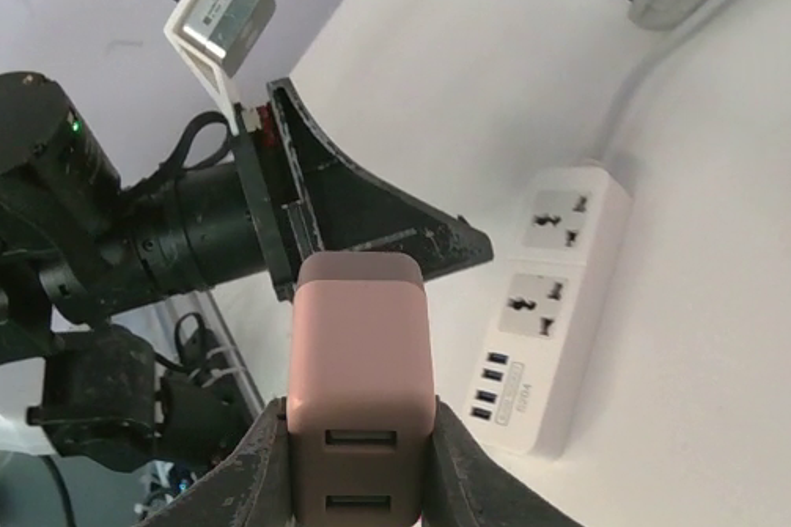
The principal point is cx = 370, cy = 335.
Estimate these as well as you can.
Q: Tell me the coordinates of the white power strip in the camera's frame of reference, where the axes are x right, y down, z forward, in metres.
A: [0.077, 0.037, 0.351]
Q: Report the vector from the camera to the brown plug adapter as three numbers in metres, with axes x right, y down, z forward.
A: [-0.001, 0.005, 0.116]
